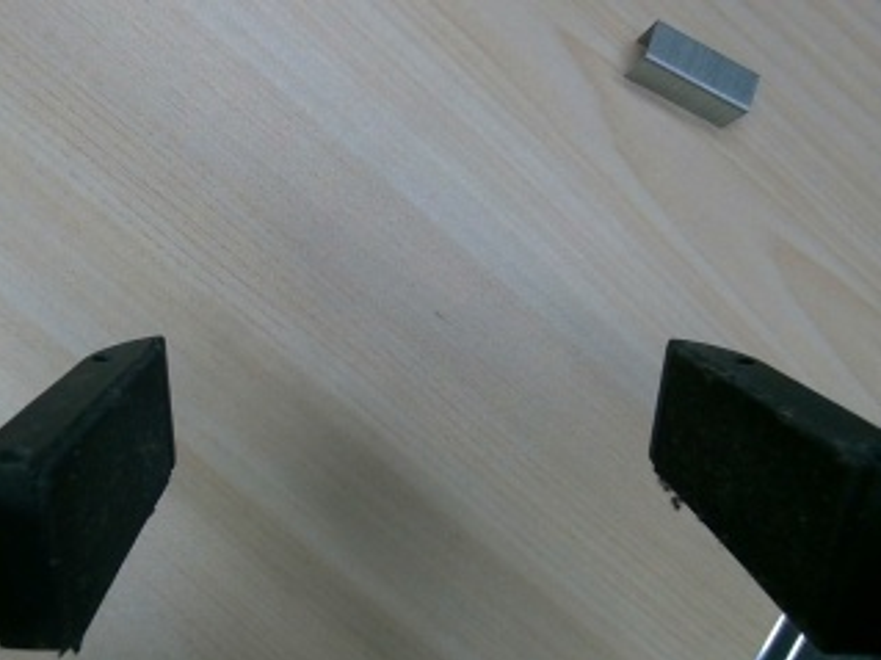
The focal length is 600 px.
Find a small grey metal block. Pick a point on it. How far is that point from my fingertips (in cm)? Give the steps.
Where the fingertips would meet: at (408, 366), depth ≈ 11.2 cm
Small grey metal block: at (705, 81), depth ≈ 16.3 cm
Forward = object depth − fingertip depth = 16.3 − 11.2 = 5.1 cm
Right of the fingertips ≈ 8.5 cm
Down from the fingertips ≈ -7.5 cm
Total distance = √(forward² + right² + down²) = √(5.1² + 8.5² + (-7.5)²) = 12.4 cm
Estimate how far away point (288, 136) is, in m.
0.150
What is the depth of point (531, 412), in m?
0.152
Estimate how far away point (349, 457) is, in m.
0.143
